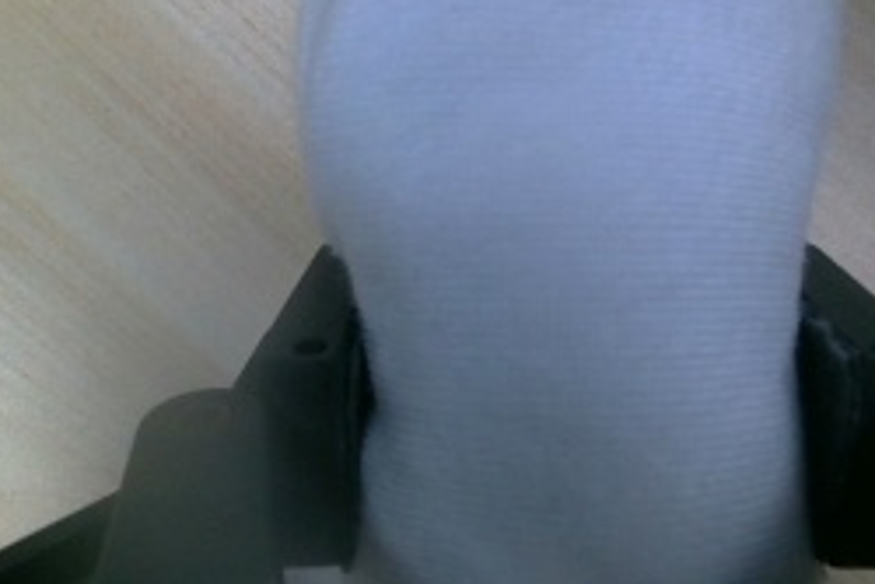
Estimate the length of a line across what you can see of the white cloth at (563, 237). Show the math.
Physical size: about 4.8 cm
Opposite edges: (330, 237), (803, 237)
Size in pixels = 803 - 330 = 473 px
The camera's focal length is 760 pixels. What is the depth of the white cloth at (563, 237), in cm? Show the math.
Depth = focal length * physical size / size in pixels = 760 * 4.8 / 473 = 7.7 cm
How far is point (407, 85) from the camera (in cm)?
7.1
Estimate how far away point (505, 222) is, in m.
0.071
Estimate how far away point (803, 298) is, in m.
0.080
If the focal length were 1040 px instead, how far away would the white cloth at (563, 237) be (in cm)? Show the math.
Depth = focal length * physical size / size in pixels = 1040 * 4.8 / 473 = 10.6 cm
